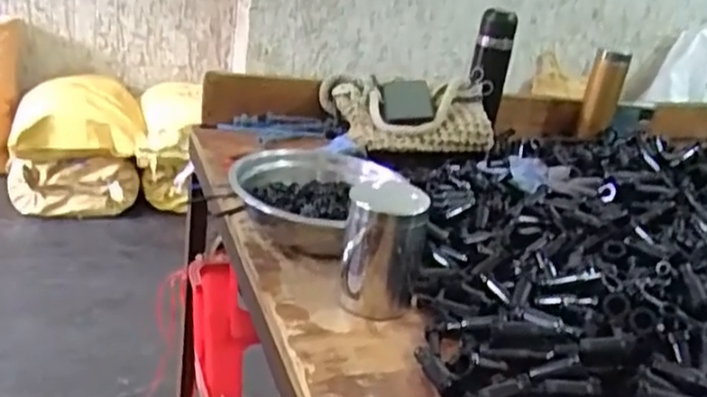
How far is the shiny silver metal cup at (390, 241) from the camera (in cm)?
70.6
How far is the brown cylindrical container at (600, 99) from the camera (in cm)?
134.0
